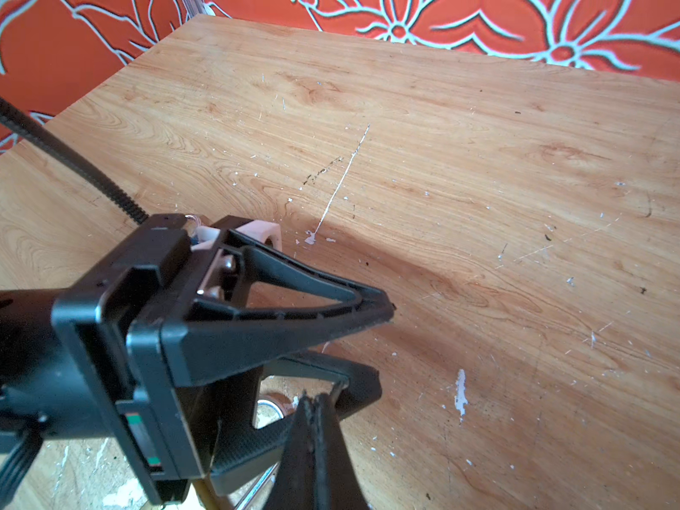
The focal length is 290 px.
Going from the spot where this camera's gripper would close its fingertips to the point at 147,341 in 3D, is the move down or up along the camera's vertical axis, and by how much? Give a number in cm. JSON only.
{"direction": "up", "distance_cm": 2.6}

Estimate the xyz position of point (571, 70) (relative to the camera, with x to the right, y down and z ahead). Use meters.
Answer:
(0.288, -0.218, 0.381)

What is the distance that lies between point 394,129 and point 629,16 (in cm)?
28.5

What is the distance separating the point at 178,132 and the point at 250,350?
43.2cm

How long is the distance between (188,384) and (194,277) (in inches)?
1.29

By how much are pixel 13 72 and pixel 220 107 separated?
1.262ft

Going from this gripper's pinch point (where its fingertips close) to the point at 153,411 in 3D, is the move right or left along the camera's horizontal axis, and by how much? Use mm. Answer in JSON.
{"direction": "left", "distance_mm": 45}

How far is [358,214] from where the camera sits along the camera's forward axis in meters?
0.302

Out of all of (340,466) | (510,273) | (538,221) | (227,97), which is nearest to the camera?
(340,466)

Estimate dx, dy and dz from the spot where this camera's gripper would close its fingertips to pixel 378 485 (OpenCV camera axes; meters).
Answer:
(0.034, 0.093, 0.098)

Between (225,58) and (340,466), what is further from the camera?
(225,58)

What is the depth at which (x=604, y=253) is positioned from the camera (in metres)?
0.260

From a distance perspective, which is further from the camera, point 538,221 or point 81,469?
point 538,221

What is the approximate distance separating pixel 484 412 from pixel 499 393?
0.017 m

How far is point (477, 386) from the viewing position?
0.716ft

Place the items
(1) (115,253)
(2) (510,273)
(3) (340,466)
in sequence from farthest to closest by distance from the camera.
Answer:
(2) (510,273), (1) (115,253), (3) (340,466)

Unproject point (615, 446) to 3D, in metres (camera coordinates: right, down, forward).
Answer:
(0.170, 0.111, 0.198)

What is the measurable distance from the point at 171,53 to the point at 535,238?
687mm

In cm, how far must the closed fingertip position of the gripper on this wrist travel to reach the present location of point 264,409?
14.7

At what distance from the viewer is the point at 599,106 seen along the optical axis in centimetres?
34.4

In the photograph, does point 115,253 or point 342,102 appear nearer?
point 115,253

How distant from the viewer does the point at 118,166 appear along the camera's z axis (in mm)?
379

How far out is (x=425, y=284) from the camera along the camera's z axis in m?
0.259

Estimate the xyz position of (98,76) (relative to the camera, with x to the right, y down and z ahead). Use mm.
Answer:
(-500, -346, 537)

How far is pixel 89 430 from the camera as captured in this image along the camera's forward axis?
0.297 ft

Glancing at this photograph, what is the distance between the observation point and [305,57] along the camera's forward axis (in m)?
0.471

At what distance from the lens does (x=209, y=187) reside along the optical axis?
0.341 meters
